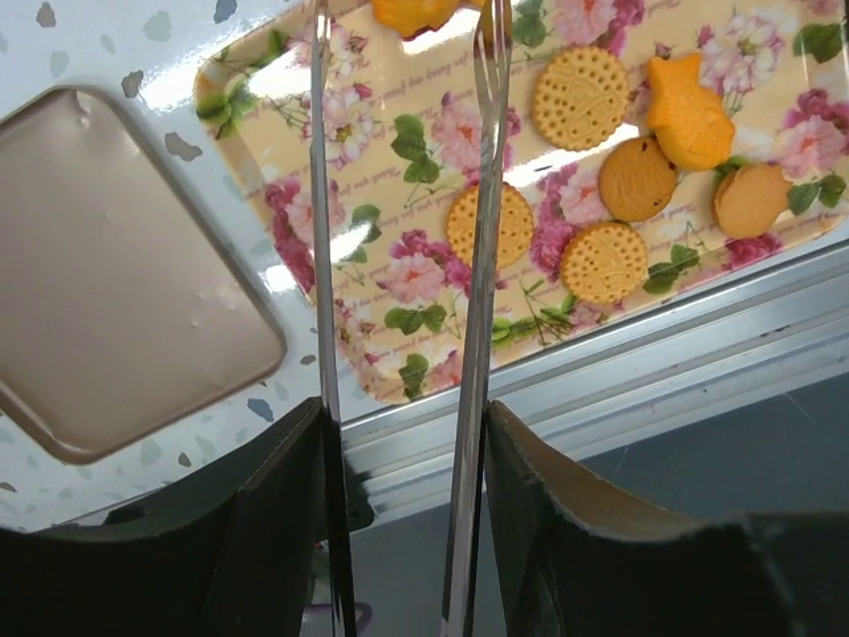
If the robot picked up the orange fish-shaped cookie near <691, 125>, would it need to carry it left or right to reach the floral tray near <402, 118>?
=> left
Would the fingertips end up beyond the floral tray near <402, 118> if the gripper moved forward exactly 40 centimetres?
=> yes
